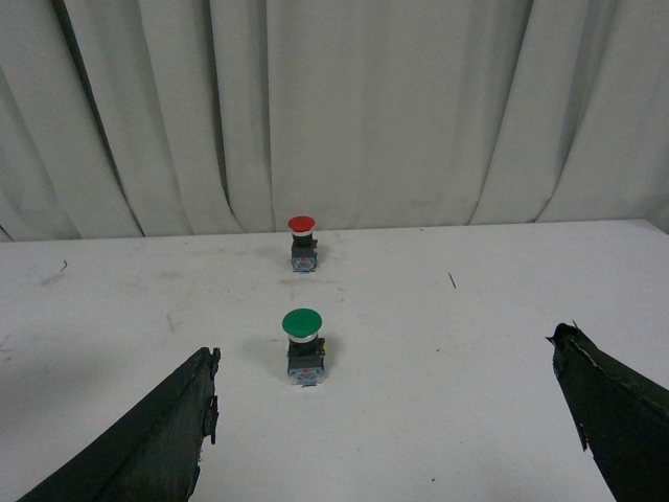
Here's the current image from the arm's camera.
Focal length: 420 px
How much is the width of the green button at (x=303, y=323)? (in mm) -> 38 millimetres or so.
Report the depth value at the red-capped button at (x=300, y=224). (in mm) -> Around 584 millimetres.
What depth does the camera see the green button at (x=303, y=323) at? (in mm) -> Somewhere near 404 millimetres.
